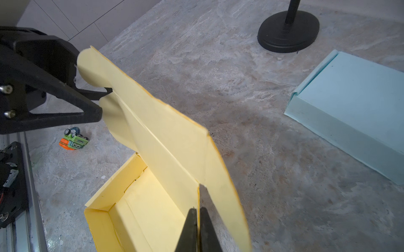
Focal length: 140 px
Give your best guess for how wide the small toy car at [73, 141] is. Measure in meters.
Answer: about 0.048 meters
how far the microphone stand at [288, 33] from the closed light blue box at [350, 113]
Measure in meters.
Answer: about 0.207 meters
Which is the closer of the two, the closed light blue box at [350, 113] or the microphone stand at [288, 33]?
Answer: the closed light blue box
